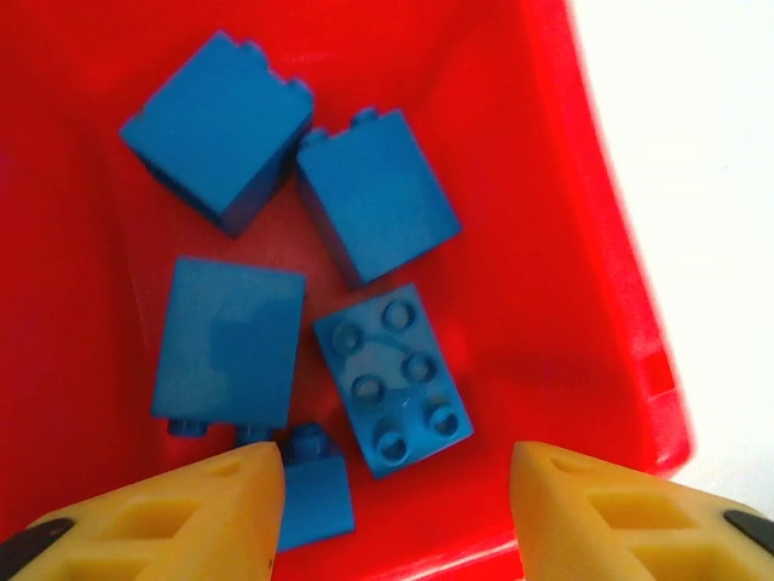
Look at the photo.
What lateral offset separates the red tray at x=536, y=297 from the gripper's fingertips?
Taken left-right from the claw, the red tray is located 3.3 centimetres to the right.
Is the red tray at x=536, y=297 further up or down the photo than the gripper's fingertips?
In the photo, the red tray at x=536, y=297 appears further up.
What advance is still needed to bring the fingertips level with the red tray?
The forward offset of the red tray from the gripper's fingertips along the approach axis is 3.1 centimetres.
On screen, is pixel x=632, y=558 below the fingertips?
Yes.
